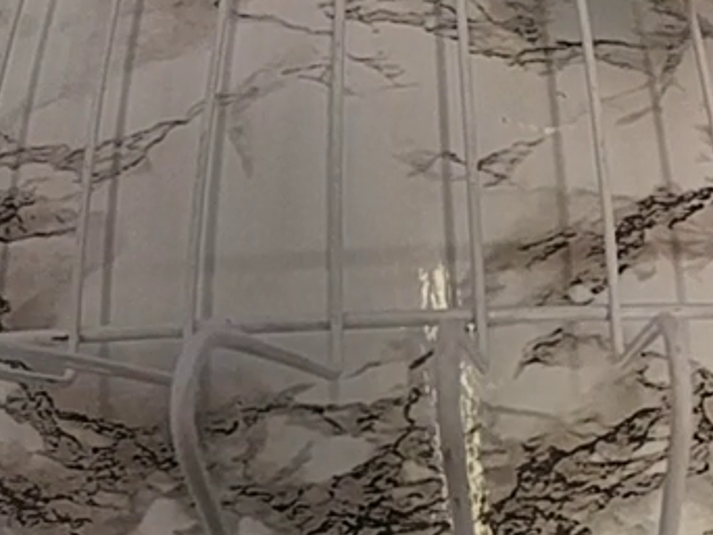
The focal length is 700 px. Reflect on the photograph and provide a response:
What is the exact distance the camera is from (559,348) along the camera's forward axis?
0.167 metres

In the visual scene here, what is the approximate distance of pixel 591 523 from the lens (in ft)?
0.506

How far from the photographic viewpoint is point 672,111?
0.185m

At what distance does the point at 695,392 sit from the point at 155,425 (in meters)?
0.136

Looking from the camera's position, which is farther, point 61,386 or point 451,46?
point 451,46

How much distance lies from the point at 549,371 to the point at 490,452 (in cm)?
2.5

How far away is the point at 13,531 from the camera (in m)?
0.161

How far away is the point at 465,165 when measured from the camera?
182mm

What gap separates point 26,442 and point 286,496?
0.071 metres

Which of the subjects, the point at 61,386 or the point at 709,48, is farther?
the point at 709,48

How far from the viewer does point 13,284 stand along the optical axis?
0.179 metres

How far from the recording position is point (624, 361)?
165 mm

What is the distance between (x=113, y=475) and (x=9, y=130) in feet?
0.347

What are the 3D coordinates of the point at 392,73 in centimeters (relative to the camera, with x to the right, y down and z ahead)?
(0.9, -5.4, 19.1)

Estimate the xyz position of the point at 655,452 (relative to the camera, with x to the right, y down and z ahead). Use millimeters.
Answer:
(74, 45, 158)

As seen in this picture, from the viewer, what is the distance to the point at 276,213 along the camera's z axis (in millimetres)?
180

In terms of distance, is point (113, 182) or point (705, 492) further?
point (113, 182)

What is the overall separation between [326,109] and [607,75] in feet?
0.261

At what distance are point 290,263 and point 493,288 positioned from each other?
0.166ft

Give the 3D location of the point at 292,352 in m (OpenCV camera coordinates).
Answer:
(-0.015, 0.020, 0.170)

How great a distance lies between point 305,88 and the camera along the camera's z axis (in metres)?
0.191
